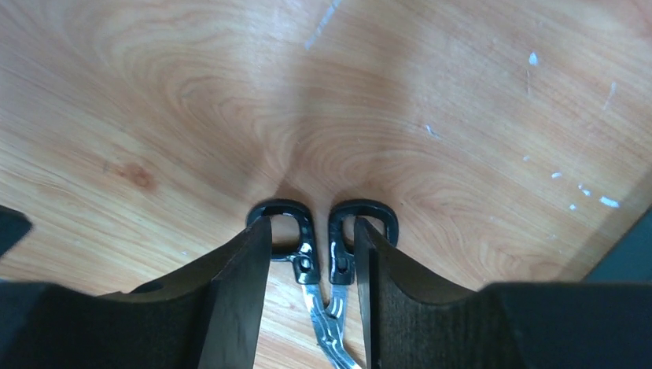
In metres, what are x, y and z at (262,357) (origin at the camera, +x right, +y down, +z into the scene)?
(-0.039, 0.107, 0.210)

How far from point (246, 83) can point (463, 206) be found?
0.101 metres

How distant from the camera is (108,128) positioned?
13.9 centimetres

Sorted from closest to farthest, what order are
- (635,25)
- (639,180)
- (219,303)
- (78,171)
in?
1. (219,303)
2. (635,25)
3. (639,180)
4. (78,171)

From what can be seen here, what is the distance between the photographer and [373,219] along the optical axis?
0.149 metres

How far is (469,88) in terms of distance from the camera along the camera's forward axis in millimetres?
118

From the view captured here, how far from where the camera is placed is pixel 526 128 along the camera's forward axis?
12.3 cm

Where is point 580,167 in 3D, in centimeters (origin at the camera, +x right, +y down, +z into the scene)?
(9.8, -0.7, 12.9)

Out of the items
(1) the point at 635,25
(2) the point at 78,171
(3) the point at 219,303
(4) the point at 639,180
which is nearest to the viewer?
(3) the point at 219,303

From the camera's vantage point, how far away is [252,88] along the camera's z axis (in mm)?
125

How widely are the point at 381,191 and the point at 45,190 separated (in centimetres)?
15.7

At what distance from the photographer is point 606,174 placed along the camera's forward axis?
12.9cm

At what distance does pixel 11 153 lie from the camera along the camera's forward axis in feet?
0.493

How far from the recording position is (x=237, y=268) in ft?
0.296

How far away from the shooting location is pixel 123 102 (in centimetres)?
13.3

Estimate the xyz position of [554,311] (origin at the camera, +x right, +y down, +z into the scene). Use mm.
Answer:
(22, 12, 32)

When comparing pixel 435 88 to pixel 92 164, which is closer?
pixel 435 88

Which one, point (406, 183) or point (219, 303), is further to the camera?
point (406, 183)

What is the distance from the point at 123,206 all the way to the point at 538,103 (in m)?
0.180

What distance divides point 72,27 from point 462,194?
0.161 metres

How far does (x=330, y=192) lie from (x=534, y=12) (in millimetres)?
95

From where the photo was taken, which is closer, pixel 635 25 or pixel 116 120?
pixel 635 25

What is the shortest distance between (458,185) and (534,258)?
0.055 meters
